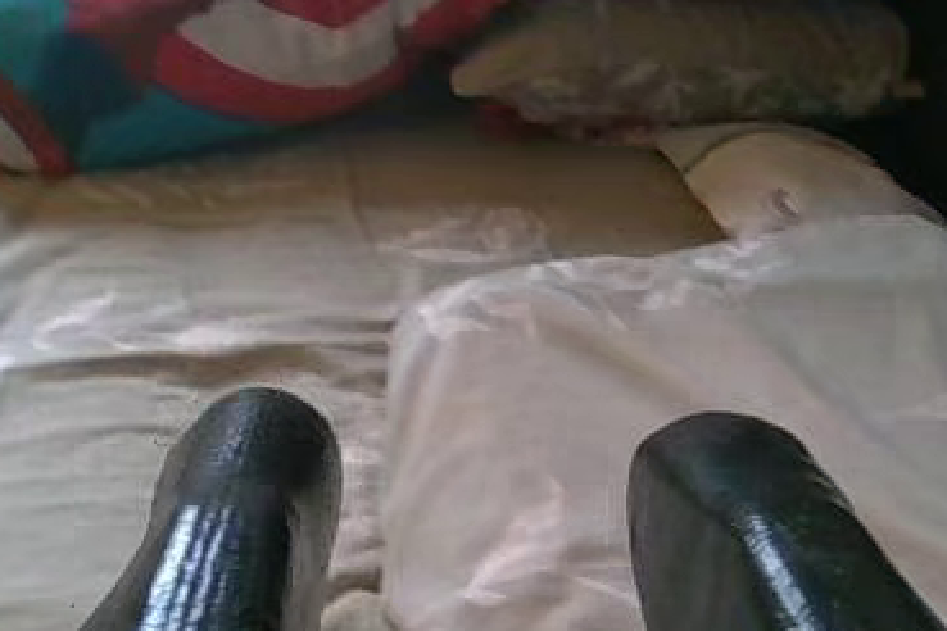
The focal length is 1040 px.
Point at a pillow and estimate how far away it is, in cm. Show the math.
Pixel: (576, 57)
Endpoints: (463, 58), (907, 58)
Size in pixels = 907 − 463 = 444 px
Actual size ≈ 41.1 cm
Distance from the camera = focal length × actual size ÷ size in pixels = 1040 × 41.1 ÷ 444 = 96.3 cm
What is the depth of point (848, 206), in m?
0.80
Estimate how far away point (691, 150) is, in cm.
91.3
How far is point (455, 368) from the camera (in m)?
0.57
